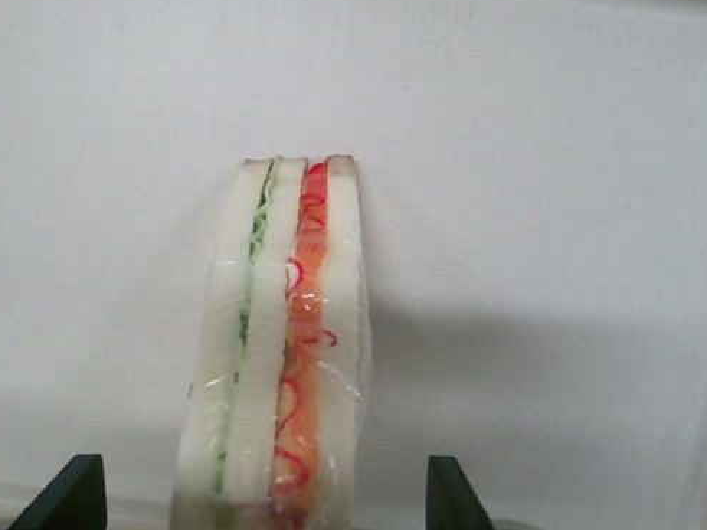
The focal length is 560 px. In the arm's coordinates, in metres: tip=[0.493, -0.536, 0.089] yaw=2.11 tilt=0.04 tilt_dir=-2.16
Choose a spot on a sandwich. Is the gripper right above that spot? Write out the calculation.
Sandwich: at (280, 350)
Going straight down, the gripper lands at: (270, 464)
Error right in the picture ≈ 0.002 m
Error up in the picture ≈ 0.033 m
Picture right, in the arm's axes = (cos(yaw), sin(yaw)) = (cos(2.11), sin(2.11)) = (-0.513, 0.858)
Picture up, in the arm's axes = (-sin(yaw), cos(yaw)) = (-0.858, -0.513)
Move = error right × picture right + error up × picture up = 0.002 × (-0.513, 0.858) + 0.033 × (-0.858, -0.513) = (-0.029, -0.015) m
Target = tip + move = (0.493, -0.536) + (-0.029, -0.015) = (0.464, -0.551) m
Distance to move = √((-0.029)² + (-0.015)²) = 0.033 m
Lined up (within 0.02 m)? 0.033 ≥ 0.02, so no
